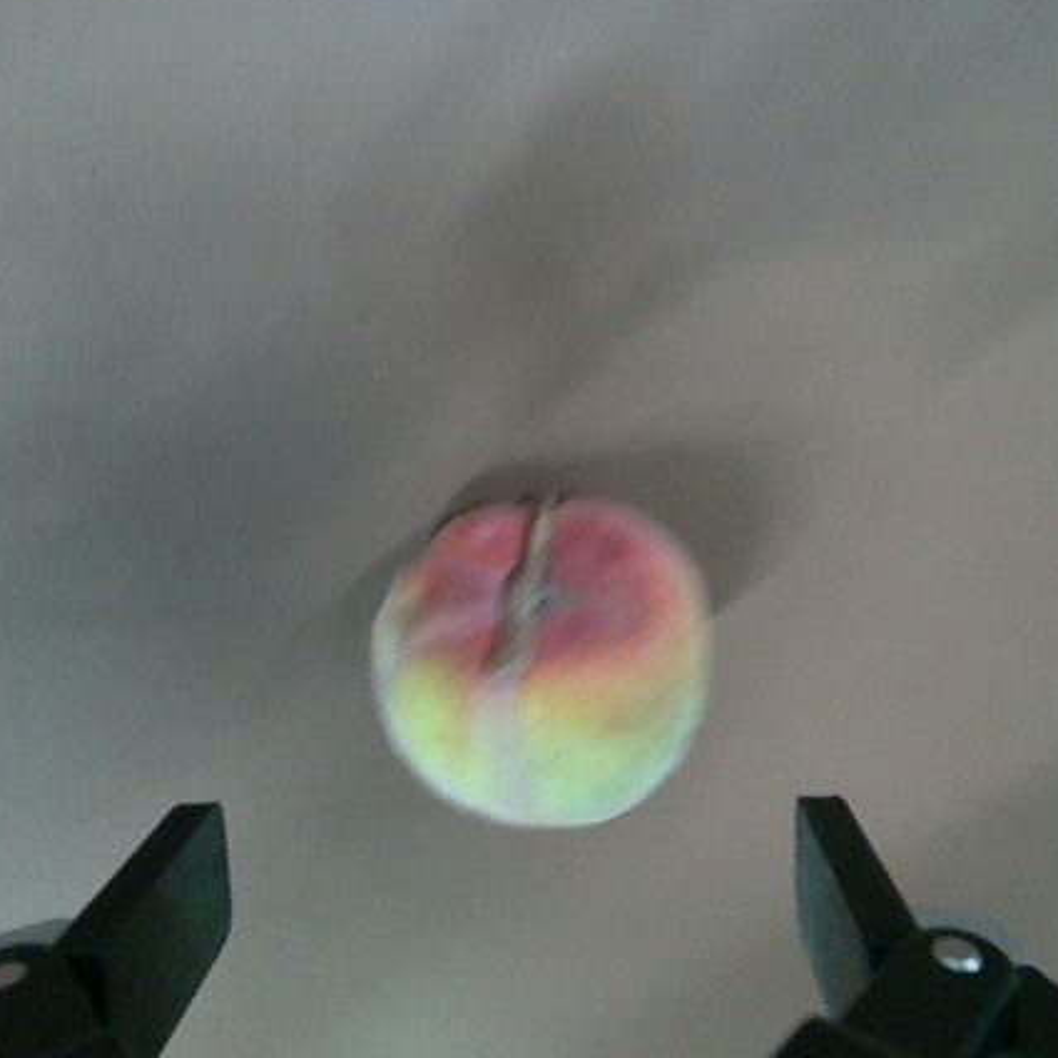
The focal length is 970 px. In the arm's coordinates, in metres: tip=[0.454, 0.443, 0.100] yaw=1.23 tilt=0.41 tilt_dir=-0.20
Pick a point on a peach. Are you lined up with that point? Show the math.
Peach: pixel (541, 660)
Going straight down, the gripper lands at: (507, 579)
Error right in the picture: about 0.007 m
Error up in the picture: about -0.010 m
Picture right, in the arm's axes = (cos(yaw), sin(yaw)) = (cos(1.23), sin(1.23)) = (0.334, 0.942)
Picture up, in the arm's axes = (-sin(yaw), cos(yaw)) = (-0.942, 0.334)
Move = error right * picture right + error up * picture up = 0.007 * (0.334, 0.942) + (-0.010) * (-0.942, 0.334) = (0.012, 0.003) m
Goal = tip + move = (0.454, 0.443) + (0.012, 0.003) = (0.466, 0.446) m
Distance to move = sqrt(0.012^2 + 0.003^2) = 0.012 m
Lined up (within 0.02 m)? 0.012 < 0.02, so yes
